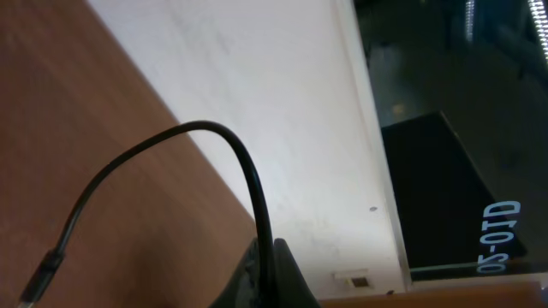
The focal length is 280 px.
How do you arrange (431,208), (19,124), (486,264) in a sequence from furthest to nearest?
(486,264)
(431,208)
(19,124)

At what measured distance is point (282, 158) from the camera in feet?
2.11

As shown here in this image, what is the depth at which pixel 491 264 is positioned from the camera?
95.6 cm

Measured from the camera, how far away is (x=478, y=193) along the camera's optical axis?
29.35 inches

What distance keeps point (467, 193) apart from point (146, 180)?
79.3cm

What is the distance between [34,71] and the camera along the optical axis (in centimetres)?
34.2

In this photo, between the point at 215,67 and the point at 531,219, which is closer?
the point at 215,67

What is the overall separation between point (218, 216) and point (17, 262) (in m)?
0.39

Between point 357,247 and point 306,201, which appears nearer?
point 306,201

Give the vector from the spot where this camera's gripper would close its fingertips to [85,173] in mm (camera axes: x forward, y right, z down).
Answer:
(277, -255, -8)

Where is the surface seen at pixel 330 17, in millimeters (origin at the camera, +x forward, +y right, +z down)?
(436, 89, -216)

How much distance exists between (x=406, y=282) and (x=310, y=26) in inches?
39.06

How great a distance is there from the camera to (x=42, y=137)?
13.11 inches

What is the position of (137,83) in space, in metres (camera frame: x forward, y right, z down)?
(0.501, -0.248, -0.129)

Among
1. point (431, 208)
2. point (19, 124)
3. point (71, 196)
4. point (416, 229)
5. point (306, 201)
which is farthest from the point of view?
point (416, 229)

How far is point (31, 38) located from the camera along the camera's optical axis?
1.141 feet

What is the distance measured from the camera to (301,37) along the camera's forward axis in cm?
45.8

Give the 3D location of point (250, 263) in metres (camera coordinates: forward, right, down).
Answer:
(0.074, -0.006, 0.029)

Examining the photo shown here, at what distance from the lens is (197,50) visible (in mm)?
486

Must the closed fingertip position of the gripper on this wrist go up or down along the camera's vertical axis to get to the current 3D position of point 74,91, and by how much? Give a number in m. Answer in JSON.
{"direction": "up", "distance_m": 0.121}

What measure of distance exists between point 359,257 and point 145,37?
858 millimetres

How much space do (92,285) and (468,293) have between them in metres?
1.17

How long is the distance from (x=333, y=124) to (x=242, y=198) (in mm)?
330

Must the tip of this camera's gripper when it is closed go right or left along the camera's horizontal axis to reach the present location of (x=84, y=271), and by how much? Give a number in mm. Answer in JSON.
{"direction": "left", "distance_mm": 236}

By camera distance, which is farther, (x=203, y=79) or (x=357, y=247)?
(x=357, y=247)

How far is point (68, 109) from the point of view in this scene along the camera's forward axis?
0.37 m

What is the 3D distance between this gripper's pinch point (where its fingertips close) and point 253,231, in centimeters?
71.9
